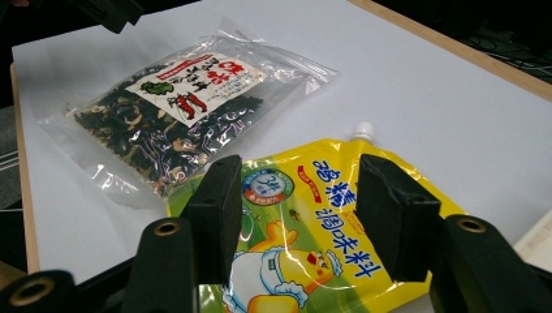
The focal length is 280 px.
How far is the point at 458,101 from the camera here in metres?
0.32

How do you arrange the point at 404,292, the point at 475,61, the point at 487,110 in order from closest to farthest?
the point at 404,292
the point at 487,110
the point at 475,61

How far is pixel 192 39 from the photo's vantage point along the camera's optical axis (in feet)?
1.34

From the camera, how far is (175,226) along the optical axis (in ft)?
0.22

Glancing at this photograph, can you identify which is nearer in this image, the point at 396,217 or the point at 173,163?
the point at 396,217

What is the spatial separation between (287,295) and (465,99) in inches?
11.81

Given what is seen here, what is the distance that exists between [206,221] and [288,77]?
0.30 m

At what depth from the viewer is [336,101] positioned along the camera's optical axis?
323 millimetres

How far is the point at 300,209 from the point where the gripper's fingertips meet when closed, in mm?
107

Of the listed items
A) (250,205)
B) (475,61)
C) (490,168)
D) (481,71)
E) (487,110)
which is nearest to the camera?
(250,205)

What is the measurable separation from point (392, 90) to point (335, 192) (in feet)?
0.57

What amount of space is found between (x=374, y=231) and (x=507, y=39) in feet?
7.33

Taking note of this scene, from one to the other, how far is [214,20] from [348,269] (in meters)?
0.42

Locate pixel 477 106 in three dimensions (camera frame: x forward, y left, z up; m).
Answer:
(0.316, -0.227, 0.057)

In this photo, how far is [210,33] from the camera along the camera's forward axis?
1.379 feet

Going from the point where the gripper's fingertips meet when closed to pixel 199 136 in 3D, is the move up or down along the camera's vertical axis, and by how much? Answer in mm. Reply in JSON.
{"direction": "up", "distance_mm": 25}

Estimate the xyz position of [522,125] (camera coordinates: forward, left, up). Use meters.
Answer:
(0.296, -0.260, 0.032)

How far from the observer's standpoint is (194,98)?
285mm

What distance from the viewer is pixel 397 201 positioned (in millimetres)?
74

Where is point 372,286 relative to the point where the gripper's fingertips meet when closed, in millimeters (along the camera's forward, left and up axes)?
(68, -54, -77)

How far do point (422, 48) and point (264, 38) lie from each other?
0.22m

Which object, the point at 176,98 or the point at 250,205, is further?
the point at 176,98

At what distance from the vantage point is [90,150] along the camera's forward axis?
0.912 ft

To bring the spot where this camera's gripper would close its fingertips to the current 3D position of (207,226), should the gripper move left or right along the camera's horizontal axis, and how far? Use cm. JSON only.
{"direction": "left", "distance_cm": 2.6}

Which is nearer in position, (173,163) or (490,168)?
(173,163)

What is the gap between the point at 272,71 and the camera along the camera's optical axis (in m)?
0.36

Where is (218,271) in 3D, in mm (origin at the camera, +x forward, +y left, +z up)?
(73, 15, -30)
